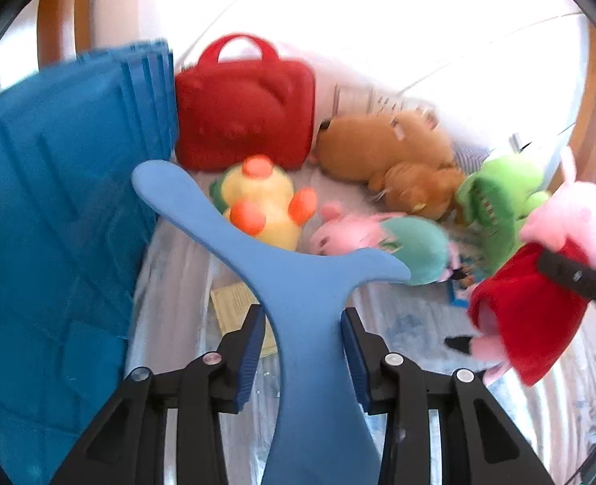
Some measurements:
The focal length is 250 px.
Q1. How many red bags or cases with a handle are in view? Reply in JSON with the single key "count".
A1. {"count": 1}

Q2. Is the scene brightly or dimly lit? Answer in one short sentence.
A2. The scene is brightly lit.

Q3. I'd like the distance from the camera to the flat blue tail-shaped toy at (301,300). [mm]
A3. The flat blue tail-shaped toy at (301,300) sits about 117 millimetres away.

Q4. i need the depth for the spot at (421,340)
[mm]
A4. Looks like 257 millimetres.

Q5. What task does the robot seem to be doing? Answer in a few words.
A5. Picking up or sorting toys

